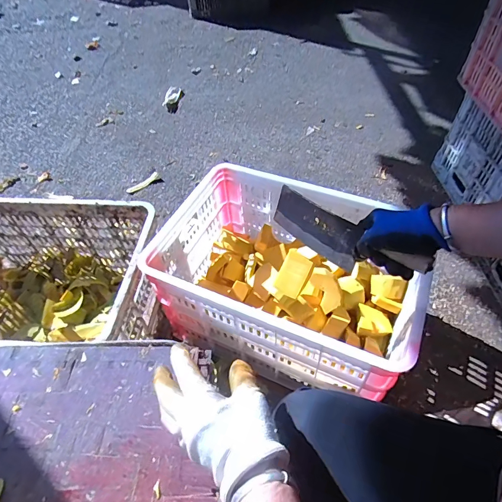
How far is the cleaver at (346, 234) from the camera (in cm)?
58.2
